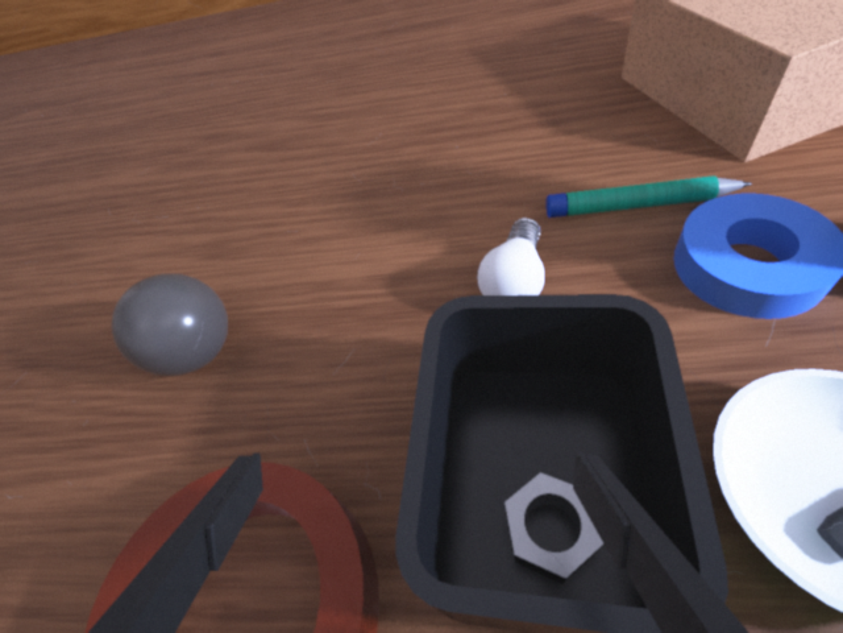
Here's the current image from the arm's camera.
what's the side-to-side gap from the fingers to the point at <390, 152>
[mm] That's 22 mm left.
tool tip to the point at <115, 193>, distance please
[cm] The fingertips are 41.8 cm from the point at <115, 193>.
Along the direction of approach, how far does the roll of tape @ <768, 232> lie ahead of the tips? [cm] Approximately 14.1 cm.
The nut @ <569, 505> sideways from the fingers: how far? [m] I'd say 0.059 m right.
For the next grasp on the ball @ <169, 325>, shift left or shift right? I'd say left.
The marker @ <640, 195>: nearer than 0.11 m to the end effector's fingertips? No
